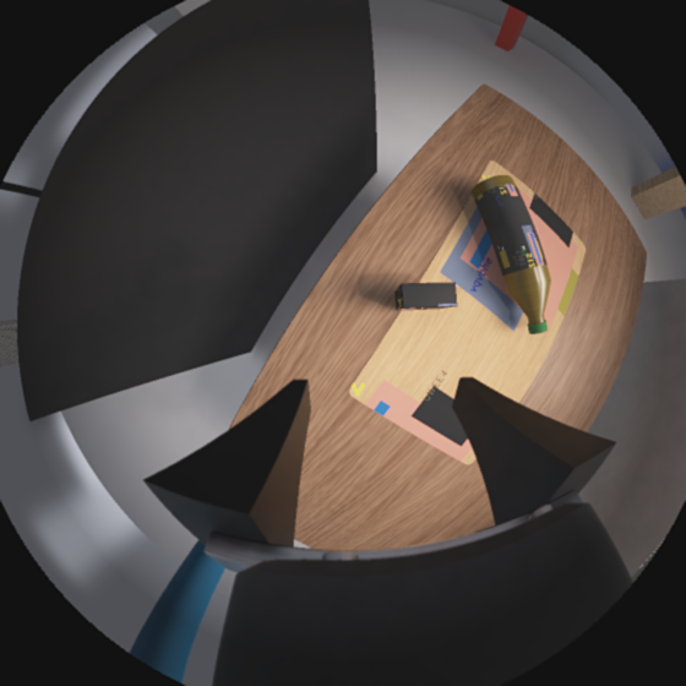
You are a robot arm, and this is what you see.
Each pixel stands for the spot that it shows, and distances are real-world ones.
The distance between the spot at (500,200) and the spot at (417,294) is 17.7 cm.
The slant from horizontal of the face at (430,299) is 0°.
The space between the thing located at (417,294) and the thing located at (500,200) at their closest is 9.2 cm.
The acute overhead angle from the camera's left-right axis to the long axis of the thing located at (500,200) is 74°.
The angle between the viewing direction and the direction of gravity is 10°.
